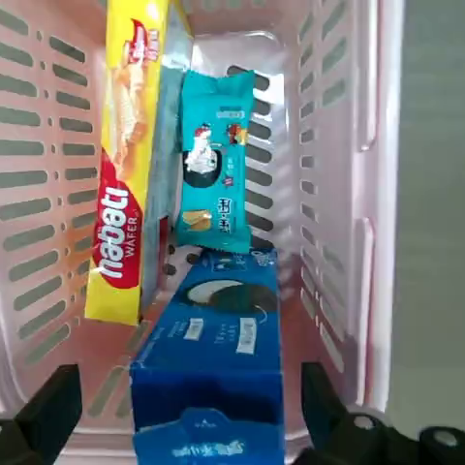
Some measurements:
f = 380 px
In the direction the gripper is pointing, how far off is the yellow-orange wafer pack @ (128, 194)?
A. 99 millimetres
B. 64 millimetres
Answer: B
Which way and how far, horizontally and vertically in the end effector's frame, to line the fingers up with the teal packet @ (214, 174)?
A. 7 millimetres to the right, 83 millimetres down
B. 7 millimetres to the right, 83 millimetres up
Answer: B
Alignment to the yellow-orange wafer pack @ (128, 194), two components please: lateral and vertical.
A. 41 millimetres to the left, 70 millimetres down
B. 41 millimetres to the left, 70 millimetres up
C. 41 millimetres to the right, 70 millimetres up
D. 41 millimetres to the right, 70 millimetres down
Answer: B
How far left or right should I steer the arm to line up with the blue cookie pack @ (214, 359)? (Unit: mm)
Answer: 8 millimetres to the right
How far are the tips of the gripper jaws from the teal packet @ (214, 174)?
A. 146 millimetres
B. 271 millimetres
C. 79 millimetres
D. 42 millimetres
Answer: A
